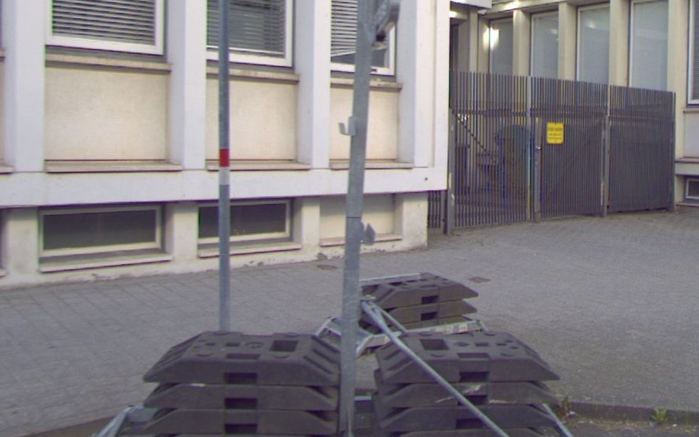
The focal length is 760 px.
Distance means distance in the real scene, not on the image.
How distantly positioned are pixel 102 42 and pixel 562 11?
35.6ft

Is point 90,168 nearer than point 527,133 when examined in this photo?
Yes

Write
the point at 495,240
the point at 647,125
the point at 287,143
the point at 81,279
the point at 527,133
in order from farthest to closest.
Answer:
the point at 647,125 → the point at 527,133 → the point at 495,240 → the point at 287,143 → the point at 81,279

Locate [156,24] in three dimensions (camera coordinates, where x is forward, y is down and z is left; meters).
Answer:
(6.85, -1.65, 1.67)

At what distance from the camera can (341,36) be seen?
7.98 meters

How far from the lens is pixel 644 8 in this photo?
13.8m

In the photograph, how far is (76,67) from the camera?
6.46 metres

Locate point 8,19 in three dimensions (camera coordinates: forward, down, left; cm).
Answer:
(608, -147, 256)

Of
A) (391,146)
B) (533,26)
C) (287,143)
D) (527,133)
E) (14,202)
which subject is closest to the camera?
(14,202)

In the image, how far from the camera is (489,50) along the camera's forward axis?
56.6 feet

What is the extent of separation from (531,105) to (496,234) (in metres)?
2.12

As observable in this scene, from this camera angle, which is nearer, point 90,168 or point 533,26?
point 90,168

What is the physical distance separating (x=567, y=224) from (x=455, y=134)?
218 cm

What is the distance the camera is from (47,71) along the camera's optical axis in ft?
20.9

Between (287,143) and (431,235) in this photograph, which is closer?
(287,143)

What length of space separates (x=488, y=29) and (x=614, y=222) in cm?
749

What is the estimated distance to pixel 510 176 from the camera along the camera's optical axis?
10.5 meters

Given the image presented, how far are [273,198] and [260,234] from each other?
0.38 m

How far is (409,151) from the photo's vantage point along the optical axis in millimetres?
8386

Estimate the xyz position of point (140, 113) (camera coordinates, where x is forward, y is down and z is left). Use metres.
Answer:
(6.82, -0.89, 1.78)

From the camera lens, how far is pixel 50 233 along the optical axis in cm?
658

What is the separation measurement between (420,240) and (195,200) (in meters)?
2.69

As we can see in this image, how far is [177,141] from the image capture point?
271 inches
